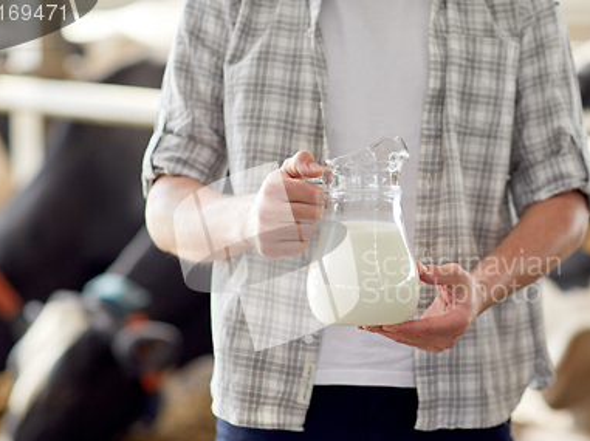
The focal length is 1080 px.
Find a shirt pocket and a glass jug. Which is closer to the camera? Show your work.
Shirt pocket: pixel (480, 82), depth ≈ 142.4 cm
Glass jug: pixel (363, 242), depth ≈ 123.2 cm
Comparison: 123.2 < 142.4
Closer: glass jug
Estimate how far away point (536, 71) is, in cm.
143.7
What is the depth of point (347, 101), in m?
1.40
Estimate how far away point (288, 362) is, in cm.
138.7
